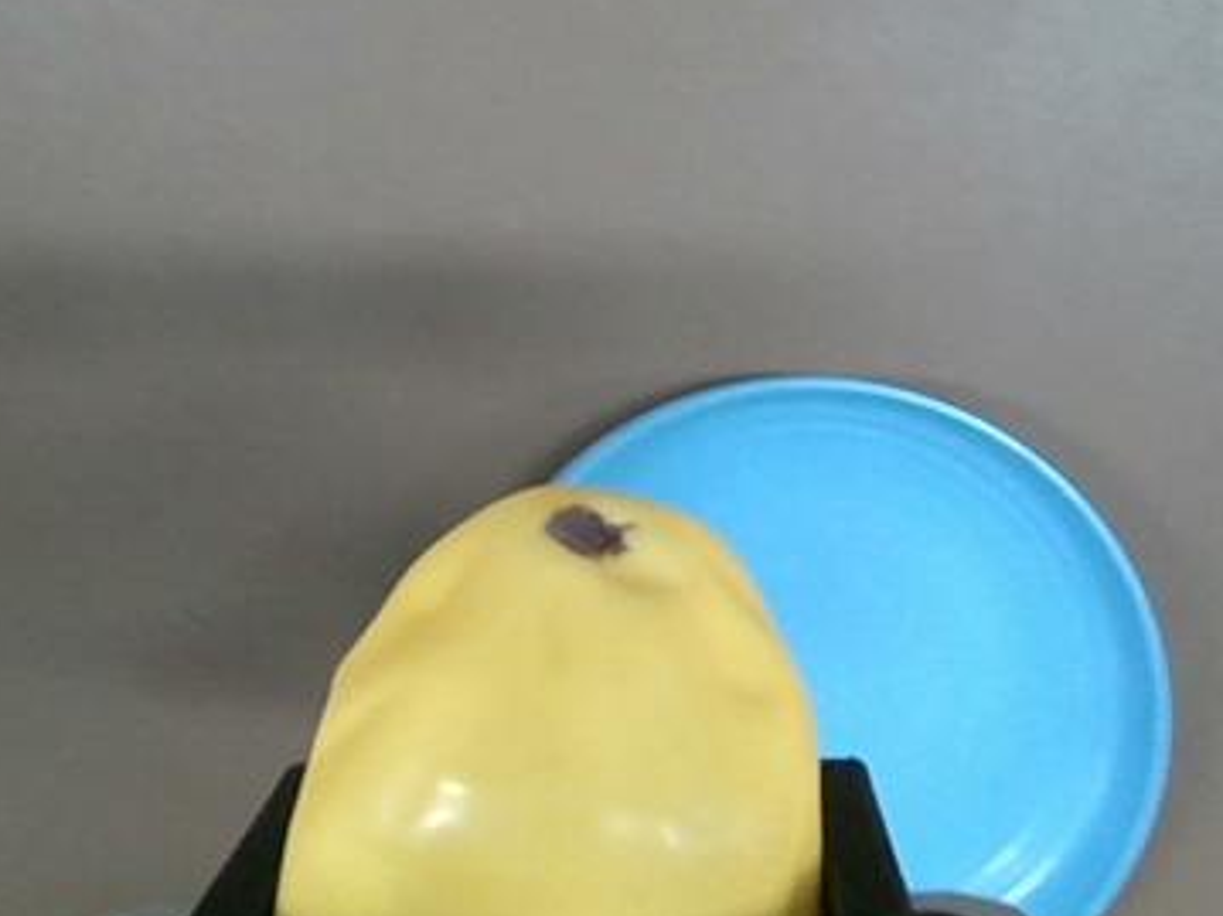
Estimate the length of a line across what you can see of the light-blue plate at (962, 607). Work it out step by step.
True size: about 17.2 cm
Edge pixels: (731, 385), (1139, 856)
Apparent size = sqrt((1139 - 731)^2 + (856 - 385)^2) = 623 px
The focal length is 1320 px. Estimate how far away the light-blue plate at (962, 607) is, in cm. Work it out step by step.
Distance from the camera = focal length * true size / apparent size = 1320 * 17.2 / 623 = 36.4 cm
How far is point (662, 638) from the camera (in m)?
0.120
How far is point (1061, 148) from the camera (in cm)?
36.3
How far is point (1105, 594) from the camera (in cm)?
36.0
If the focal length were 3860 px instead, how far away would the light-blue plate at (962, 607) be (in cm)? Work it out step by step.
Distance from the camera = focal length * true size / apparent size = 3860 * 17.2 / 623 = 106.6 cm
